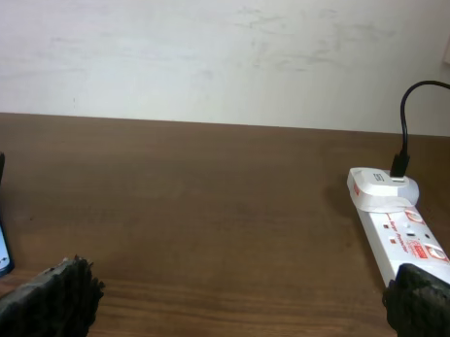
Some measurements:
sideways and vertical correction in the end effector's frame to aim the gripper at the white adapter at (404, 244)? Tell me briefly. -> Move 15.8 cm right and 13.3 cm down.
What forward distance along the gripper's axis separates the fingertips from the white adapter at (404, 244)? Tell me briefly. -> 17.9 cm in the pointing direction.
